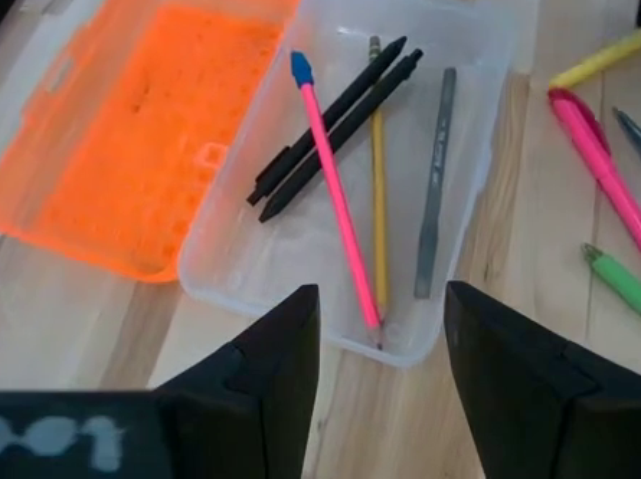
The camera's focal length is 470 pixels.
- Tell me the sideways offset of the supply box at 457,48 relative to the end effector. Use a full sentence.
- To line the gripper up with the supply box at 457,48, it needs to move 6.2 centimetres to the right.
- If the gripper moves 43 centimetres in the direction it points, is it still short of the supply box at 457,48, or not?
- Nope.
